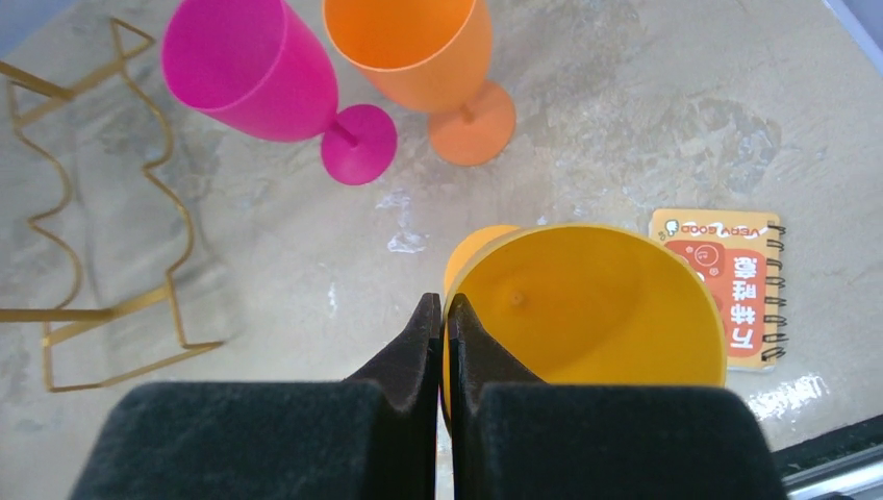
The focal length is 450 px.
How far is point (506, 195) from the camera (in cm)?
36.3
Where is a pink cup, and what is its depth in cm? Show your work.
Location: (247, 63)
Edges: (258, 137), (310, 31)
Apparent size = √((310 - 258)² + (137 - 31)²) = 118 px
Real size ≈ 7.0 cm
Depth = focal length · real size / apparent size = 450 · 7.0 / 118 = 26.7 cm
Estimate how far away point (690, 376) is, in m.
0.133
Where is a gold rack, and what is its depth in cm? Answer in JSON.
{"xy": [86, 318], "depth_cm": 38.2}
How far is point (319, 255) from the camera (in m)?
0.402
